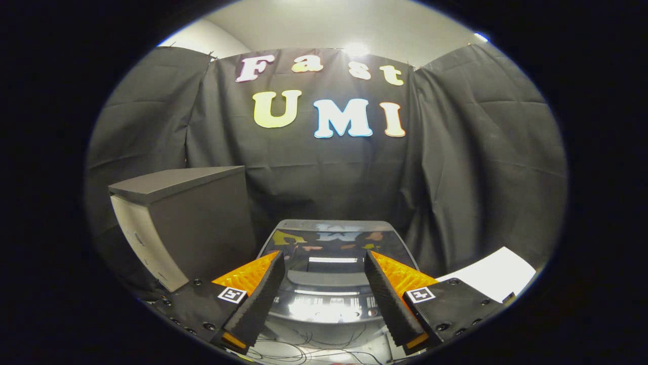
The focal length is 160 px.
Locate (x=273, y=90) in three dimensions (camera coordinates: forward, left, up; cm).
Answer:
(29.2, 12.4, 24.5)

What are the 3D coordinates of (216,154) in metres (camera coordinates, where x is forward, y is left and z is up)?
(0.294, 0.250, 0.077)

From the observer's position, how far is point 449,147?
29.1cm

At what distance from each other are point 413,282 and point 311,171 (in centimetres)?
29.8

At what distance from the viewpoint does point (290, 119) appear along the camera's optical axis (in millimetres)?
313

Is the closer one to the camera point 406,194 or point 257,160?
point 257,160

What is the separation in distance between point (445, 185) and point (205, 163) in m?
0.543

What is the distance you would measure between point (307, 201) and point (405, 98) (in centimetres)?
39.1

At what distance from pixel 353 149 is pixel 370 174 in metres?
0.077

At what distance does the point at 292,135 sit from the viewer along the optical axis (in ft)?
1.051

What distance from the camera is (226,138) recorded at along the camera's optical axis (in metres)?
0.293

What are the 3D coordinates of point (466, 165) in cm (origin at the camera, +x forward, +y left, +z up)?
(26.7, -31.4, 5.3)

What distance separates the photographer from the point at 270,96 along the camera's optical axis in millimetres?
294

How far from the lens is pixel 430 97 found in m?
0.305

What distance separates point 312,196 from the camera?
35.3 cm

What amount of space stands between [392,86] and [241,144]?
404 millimetres

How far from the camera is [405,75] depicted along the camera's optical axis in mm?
321

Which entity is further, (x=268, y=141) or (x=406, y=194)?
(x=406, y=194)

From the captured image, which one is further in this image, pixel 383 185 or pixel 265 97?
pixel 383 185

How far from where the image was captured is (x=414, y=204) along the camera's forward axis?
14.47 inches

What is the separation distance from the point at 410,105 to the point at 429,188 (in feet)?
0.822
